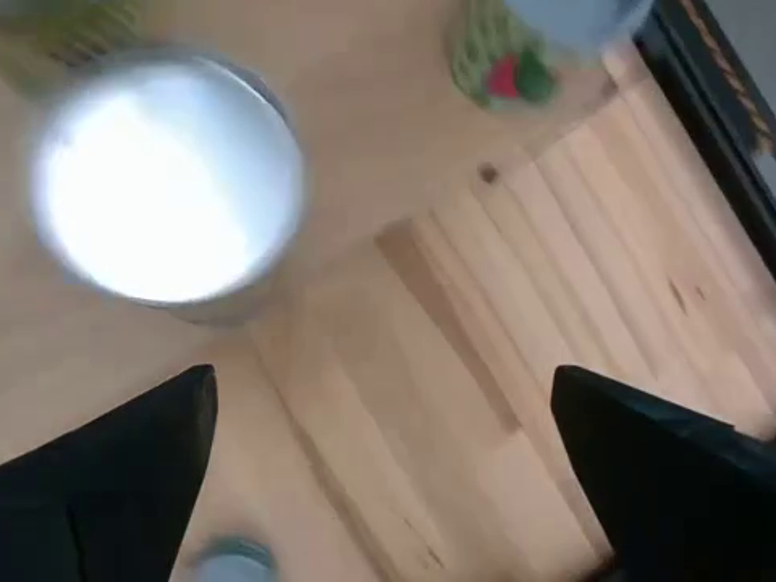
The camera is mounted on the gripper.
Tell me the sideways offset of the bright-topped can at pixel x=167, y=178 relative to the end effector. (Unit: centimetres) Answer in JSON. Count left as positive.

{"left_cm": 5.4}

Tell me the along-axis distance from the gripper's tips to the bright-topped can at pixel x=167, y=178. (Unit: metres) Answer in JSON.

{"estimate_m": 0.036}

